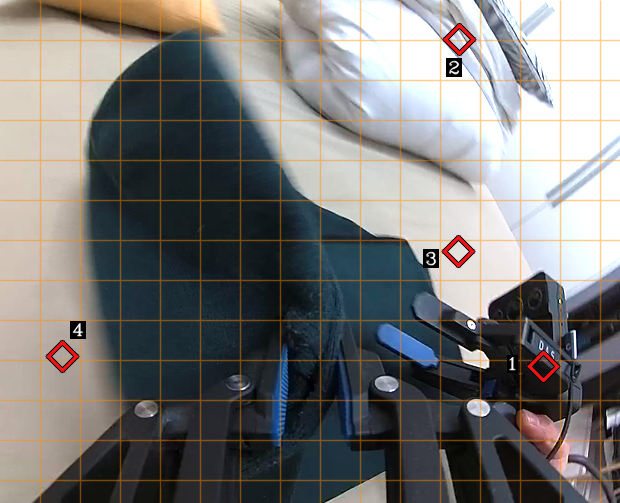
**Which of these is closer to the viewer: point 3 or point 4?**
Point 4

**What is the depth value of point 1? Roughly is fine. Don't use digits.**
One hundred thirty-four millimetres

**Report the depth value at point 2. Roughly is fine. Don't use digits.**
Three hundred ninety-four millimetres

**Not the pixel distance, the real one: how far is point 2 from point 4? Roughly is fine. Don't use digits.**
Six hundred fifty millimetres

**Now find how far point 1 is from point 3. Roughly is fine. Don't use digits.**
Three hundred ninety millimetres

